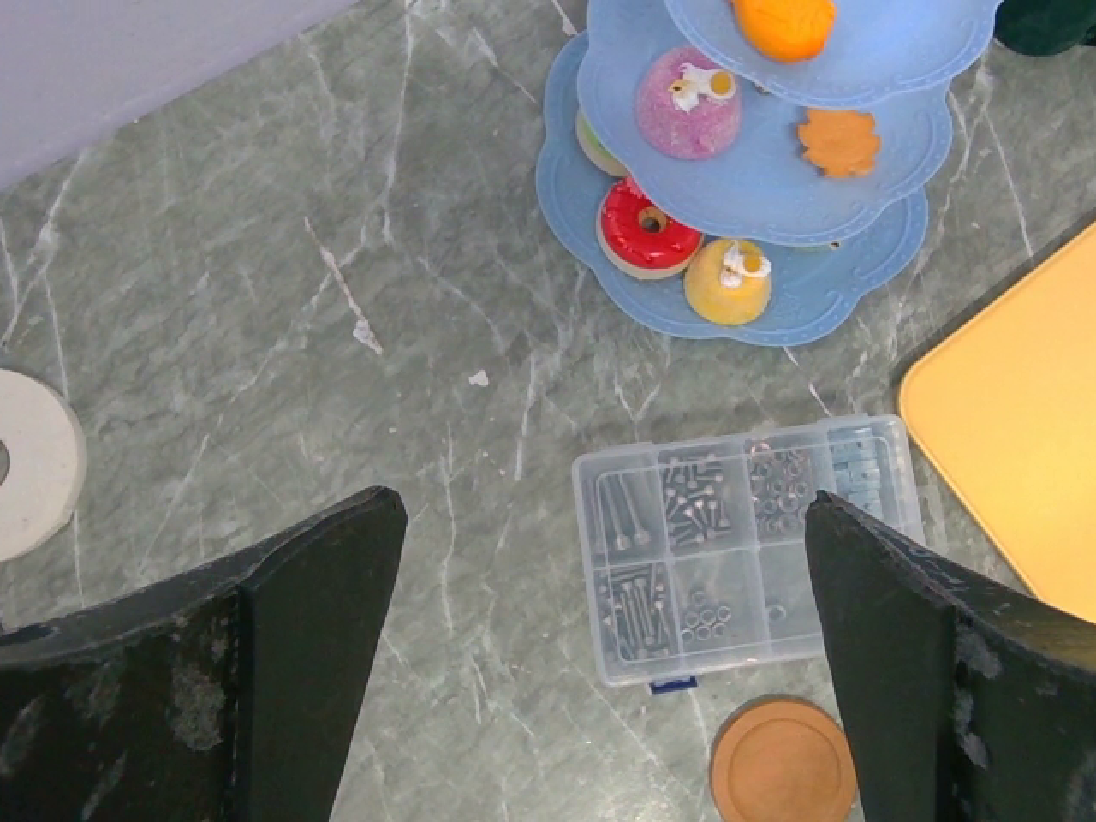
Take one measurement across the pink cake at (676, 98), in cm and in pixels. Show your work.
Physical span ≈ 5.4 cm
Opposite edges: (644, 77), (734, 137)
Span in pixels = √((734 − 644)² + (137 − 77)²) = 108 px
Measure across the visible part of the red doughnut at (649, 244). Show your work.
Physical span ≈ 6.3 cm
Opposite edges: (602, 206), (682, 268)
Span in pixels = √((682 − 602)² + (268 − 206)²) = 101 px
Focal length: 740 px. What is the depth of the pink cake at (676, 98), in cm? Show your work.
Depth = focal length × physical span ÷ span in pixels = 740 × 5.4 ÷ 108 = 37.0 cm
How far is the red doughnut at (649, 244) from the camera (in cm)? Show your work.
Depth = focal length × physical span ÷ span in pixels = 740 × 6.3 ÷ 101 = 46.2 cm
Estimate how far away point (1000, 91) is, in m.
0.520
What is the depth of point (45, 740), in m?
0.059
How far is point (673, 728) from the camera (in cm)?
45.7
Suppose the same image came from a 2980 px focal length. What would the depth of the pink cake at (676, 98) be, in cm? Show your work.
Depth = focal length × physical span ÷ span in pixels = 2980 × 5.4 ÷ 108 = 149.0 cm
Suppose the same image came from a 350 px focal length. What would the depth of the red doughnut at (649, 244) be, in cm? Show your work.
Depth = focal length × physical span ÷ span in pixels = 350 × 6.3 ÷ 101 = 21.8 cm
